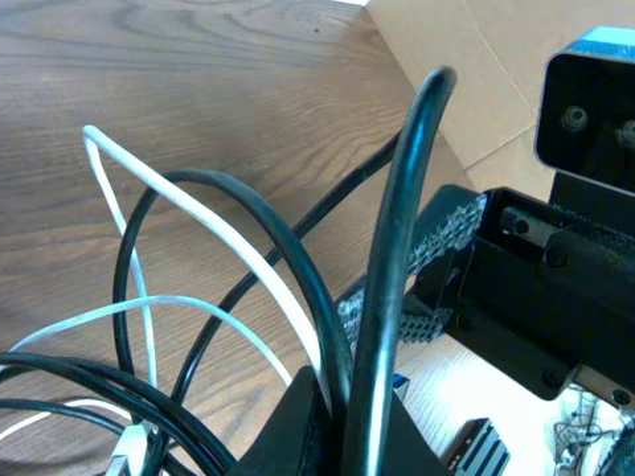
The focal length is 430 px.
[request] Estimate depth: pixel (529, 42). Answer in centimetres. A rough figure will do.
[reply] Roughly 71 centimetres.
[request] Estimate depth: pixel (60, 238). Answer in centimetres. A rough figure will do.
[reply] Roughly 38 centimetres.
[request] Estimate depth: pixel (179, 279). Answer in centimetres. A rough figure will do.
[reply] Roughly 42 centimetres.
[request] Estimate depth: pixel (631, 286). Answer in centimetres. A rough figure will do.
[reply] Roughly 13 centimetres.
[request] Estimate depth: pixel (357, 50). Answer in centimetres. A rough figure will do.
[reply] Roughly 81 centimetres.
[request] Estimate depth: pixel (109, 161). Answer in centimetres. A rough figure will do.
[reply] Roughly 43 centimetres.
